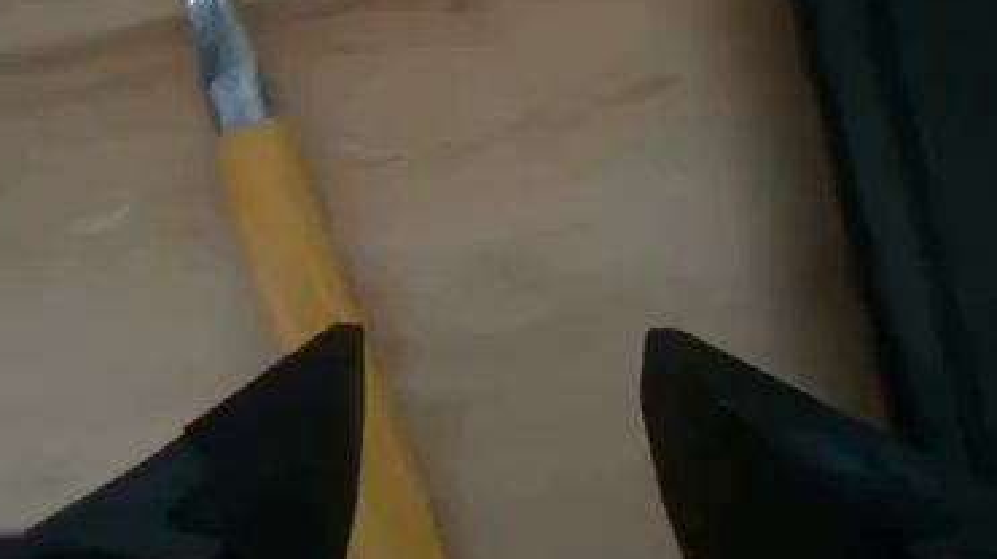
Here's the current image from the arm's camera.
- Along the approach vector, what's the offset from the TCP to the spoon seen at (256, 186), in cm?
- 4.2 centimetres.
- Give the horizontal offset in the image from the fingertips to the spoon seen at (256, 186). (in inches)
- 1.6 inches to the left.
